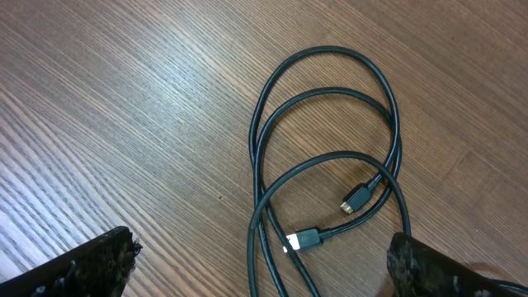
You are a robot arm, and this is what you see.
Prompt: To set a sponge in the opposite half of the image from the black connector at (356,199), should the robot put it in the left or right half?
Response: Left

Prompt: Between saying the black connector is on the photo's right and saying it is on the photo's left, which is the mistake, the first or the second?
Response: The second

